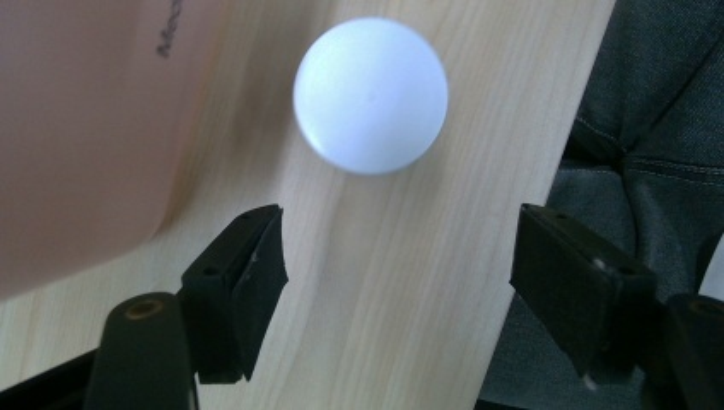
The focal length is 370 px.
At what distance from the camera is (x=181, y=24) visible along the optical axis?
0.118 m

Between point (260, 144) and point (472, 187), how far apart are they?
89 mm

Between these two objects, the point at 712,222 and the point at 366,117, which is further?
the point at 712,222

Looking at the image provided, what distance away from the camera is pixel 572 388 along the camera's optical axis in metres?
0.252

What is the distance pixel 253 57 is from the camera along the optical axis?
147mm

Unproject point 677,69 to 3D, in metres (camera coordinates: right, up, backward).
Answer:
(0.189, 0.082, -0.221)

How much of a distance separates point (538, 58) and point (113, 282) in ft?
0.653

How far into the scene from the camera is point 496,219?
0.156m

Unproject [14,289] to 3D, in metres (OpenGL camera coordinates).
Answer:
(-0.083, -0.020, -0.088)

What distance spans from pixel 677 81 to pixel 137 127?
28.8 cm

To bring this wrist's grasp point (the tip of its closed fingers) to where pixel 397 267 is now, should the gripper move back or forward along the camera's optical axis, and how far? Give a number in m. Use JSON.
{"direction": "forward", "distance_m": 0.045}

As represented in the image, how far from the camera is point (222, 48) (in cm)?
14.6

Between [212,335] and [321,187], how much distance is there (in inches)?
3.60

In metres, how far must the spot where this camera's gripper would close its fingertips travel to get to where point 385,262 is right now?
0.047

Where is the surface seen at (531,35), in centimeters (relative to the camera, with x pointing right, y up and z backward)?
(6.8, 6.8, -14.7)

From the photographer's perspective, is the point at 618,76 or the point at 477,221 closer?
the point at 477,221

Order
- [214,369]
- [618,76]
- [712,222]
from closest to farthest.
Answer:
[214,369] → [712,222] → [618,76]

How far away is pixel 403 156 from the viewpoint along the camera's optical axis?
8.8 centimetres

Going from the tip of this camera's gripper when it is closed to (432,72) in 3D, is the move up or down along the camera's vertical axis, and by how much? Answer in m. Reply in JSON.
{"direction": "up", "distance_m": 0.038}

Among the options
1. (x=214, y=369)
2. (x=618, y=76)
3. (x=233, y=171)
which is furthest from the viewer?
(x=618, y=76)

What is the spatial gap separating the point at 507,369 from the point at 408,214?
16.5 cm

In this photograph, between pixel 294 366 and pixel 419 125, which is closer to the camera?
pixel 419 125

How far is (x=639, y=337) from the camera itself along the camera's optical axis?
68 mm

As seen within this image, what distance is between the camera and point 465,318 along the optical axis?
0.161 meters

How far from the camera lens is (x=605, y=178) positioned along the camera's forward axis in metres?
0.260

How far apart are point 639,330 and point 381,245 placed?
0.100 m

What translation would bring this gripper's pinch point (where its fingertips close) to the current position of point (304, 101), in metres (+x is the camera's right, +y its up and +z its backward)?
(-0.023, 0.032, 0.026)
